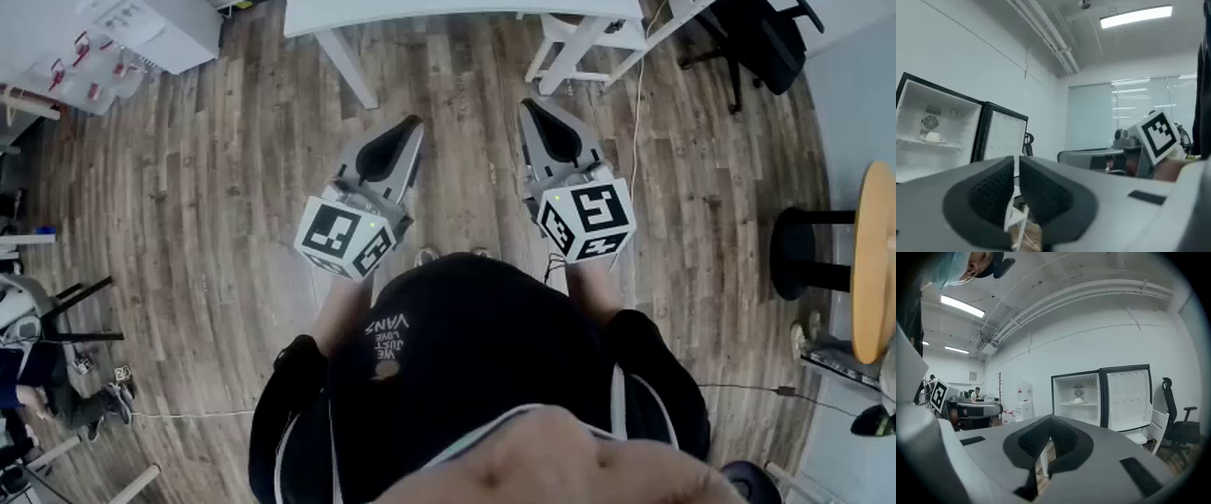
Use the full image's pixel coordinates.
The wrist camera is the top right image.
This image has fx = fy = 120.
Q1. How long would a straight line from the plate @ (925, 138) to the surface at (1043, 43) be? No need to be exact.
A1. Around 2.9 metres.

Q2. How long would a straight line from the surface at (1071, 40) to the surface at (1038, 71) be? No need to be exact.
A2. Around 1.1 metres.

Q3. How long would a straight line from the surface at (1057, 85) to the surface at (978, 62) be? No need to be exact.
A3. Around 2.3 metres.

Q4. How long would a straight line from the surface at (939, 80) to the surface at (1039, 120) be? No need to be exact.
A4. Around 1.8 metres.

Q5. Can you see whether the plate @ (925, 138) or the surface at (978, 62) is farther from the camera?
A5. The surface at (978, 62).

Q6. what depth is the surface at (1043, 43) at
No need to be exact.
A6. Around 2.4 metres.

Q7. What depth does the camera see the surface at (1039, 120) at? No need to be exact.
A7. Around 2.4 metres.

